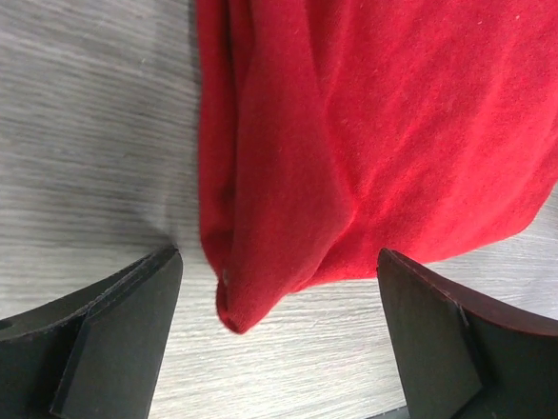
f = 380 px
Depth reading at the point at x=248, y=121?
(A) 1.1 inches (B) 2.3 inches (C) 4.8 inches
C
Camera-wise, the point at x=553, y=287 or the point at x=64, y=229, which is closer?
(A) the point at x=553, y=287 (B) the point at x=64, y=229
B
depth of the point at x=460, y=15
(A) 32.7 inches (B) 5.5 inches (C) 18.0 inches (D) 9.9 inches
B
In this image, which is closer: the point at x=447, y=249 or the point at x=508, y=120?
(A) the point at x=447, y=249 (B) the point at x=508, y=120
B
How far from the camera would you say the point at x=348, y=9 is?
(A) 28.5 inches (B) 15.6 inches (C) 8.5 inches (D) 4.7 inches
D
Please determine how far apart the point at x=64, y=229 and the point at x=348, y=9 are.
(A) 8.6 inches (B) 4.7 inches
B
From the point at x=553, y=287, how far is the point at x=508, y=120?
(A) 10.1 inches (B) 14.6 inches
B
